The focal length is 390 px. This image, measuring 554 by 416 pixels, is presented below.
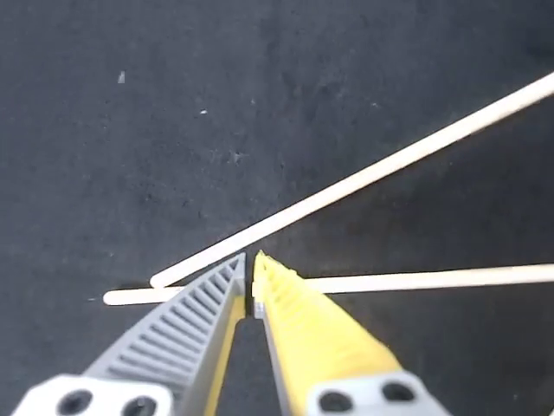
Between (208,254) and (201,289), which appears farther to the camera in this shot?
(208,254)

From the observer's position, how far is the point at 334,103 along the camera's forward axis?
14.1cm

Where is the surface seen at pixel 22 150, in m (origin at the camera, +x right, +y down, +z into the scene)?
(-0.098, -0.021, 0.158)

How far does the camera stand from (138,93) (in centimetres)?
14.8

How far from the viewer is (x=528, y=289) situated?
0.14m

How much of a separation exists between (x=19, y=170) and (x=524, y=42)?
19.2 centimetres

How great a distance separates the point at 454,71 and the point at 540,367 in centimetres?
11.7

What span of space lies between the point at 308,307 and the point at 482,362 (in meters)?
0.09

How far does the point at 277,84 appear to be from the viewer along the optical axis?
0.464ft

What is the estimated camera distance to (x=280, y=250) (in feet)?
0.51

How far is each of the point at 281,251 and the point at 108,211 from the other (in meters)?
0.07

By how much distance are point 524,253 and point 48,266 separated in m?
0.19

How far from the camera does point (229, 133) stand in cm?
14.7

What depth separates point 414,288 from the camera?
0.493ft

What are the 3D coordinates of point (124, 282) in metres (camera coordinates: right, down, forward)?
(-0.060, 0.033, 0.165)

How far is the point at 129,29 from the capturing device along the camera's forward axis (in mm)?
144

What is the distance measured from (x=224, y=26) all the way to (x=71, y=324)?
0.455ft

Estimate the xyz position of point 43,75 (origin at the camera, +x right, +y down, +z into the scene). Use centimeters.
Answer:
(-8.6, -4.9, 15.1)

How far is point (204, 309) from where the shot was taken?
10.4cm
